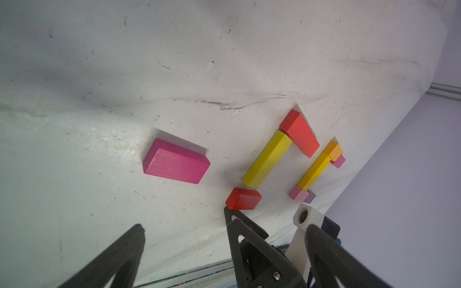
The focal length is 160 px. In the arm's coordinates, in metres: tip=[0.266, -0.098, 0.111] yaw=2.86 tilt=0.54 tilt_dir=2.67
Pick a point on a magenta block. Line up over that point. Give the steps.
Magenta block: at (175, 161)
Where the gripper would land: (183, 156)
Offset right in the picture ≈ -0.007 m
Offset up in the picture ≈ -0.003 m
Picture right, in the arm's axes = (cos(yaw), sin(yaw)) = (cos(2.86), sin(2.86)) = (-0.961, 0.278)
Picture up, in the arm's axes = (-sin(yaw), cos(yaw)) = (-0.278, -0.961)
Move = offset right × picture right + offset up × picture up = -0.007 × (-0.961, 0.278) + (-0.003) × (-0.278, -0.961) = (0.008, 0.001) m
Target = tip + move = (0.266, -0.098) + (0.008, 0.001) = (0.274, -0.097) m
Length of the move = √(0.008² + 0.001²) = 0.008 m
Already lined up (within 0.02 m)? 0.008 < 0.02, so yes
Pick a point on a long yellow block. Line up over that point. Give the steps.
Long yellow block: at (266, 158)
Where the gripper would land: (183, 156)
Offset right in the picture ≈ 0.115 m
Offset up in the picture ≈ -0.049 m
Picture right, in the arm's axes = (cos(yaw), sin(yaw)) = (cos(2.86), sin(2.86)) = (-0.961, 0.278)
Picture up, in the arm's axes = (-sin(yaw), cos(yaw)) = (-0.278, -0.961)
Move = offset right × picture right + offset up × picture up = 0.115 × (-0.961, 0.278) + (-0.049) × (-0.278, -0.961) = (-0.097, 0.079) m
Target = tip + move = (0.266, -0.098) + (-0.097, 0.079) = (0.169, -0.019) m
Length of the move = √((-0.097)² + 0.079²) = 0.125 m
Already lined up (within 0.02 m)? 0.125 ≥ 0.02, so no
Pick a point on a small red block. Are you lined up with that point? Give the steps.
Small red block: at (243, 199)
Where the gripper would land: (183, 156)
Offset right in the picture ≈ 0.080 m
Offset up in the picture ≈ -0.110 m
Picture right, in the arm's axes = (cos(yaw), sin(yaw)) = (cos(2.86), sin(2.86)) = (-0.961, 0.278)
Picture up, in the arm's axes = (-sin(yaw), cos(yaw)) = (-0.278, -0.961)
Move = offset right × picture right + offset up × picture up = 0.080 × (-0.961, 0.278) + (-0.110) × (-0.278, -0.961) = (-0.046, 0.128) m
Target = tip + move = (0.266, -0.098) + (-0.046, 0.128) = (0.220, 0.030) m
Length of the move = √((-0.046)² + 0.128²) = 0.136 m
Lined up (within 0.02 m)? 0.136 ≥ 0.02, so no
